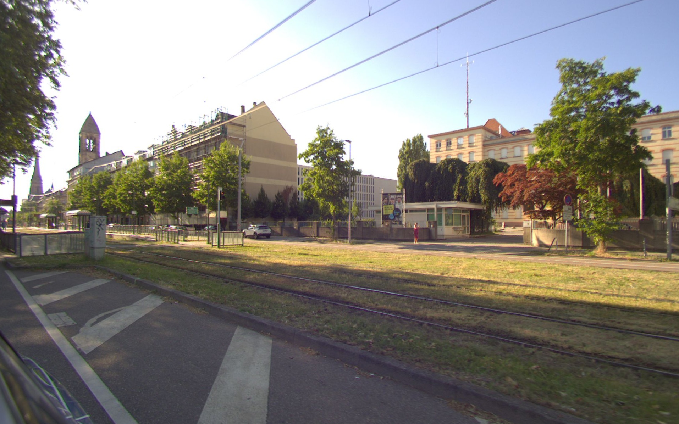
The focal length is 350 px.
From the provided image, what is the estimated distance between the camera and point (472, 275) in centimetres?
1052

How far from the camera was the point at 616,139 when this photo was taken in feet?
60.9

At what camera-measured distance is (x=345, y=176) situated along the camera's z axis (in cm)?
3007

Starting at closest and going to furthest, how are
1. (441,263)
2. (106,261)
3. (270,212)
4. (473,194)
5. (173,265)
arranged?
1. (106,261)
2. (173,265)
3. (441,263)
4. (473,194)
5. (270,212)

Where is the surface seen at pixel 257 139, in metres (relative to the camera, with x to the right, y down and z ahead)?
(-13.49, -11.61, 57.80)

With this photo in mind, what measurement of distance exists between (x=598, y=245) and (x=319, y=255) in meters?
17.6

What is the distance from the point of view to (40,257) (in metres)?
12.1

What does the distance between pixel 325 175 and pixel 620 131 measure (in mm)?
19178

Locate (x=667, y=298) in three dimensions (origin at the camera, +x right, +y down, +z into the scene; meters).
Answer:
(6.74, 1.72, 7.37)

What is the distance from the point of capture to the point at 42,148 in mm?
48710

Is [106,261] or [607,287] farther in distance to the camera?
[106,261]

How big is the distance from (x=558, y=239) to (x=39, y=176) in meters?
43.2

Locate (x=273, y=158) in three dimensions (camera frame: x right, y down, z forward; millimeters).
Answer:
(-11275, -8879, 59989)

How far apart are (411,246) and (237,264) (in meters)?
17.8

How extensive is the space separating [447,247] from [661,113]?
45.7ft

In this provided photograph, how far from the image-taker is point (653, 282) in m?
9.25

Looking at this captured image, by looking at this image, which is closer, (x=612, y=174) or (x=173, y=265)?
(x=173, y=265)

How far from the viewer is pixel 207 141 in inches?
2211

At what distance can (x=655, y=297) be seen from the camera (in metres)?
7.21

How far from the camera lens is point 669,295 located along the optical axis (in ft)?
25.6

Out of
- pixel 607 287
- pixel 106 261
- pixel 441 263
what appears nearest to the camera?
pixel 607 287

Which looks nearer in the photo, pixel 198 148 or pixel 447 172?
pixel 447 172

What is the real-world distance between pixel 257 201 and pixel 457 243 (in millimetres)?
34495
